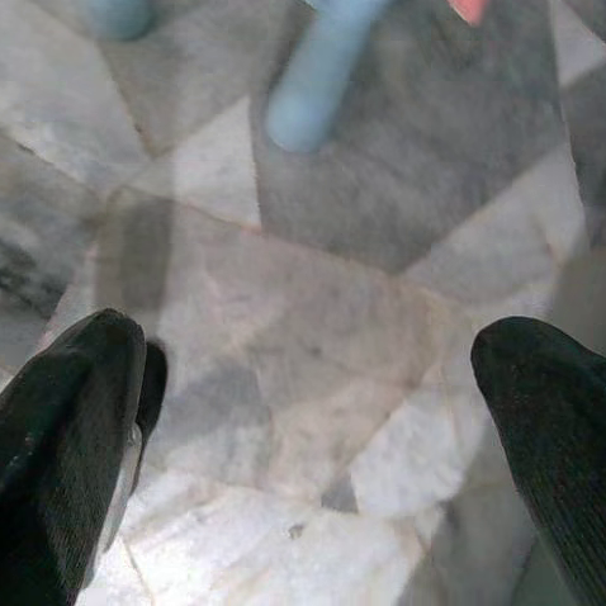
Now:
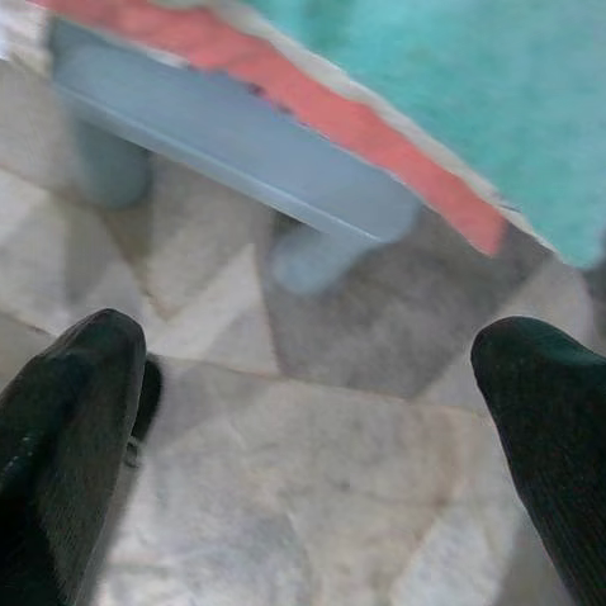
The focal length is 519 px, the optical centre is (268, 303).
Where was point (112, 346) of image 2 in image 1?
on the gripper
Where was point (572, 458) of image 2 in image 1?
on the gripper
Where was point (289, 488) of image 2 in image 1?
[259, 344]
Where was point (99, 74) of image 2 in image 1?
out of view
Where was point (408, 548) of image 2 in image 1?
[374, 425]
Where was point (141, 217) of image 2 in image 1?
[140, 54]
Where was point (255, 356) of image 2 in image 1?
[238, 208]
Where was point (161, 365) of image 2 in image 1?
[143, 202]
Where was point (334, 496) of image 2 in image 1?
[303, 359]
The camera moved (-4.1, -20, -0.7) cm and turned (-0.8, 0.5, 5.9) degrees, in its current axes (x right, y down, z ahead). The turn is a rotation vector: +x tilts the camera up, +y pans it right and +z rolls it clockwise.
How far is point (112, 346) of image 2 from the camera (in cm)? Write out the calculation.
In image 1: it moves with the camera, so can't triangulate
Depth ≈ 8.5 cm
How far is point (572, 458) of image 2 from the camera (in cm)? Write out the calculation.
In image 1: it moves with the camera, so can't triangulate
Depth ≈ 7.2 cm
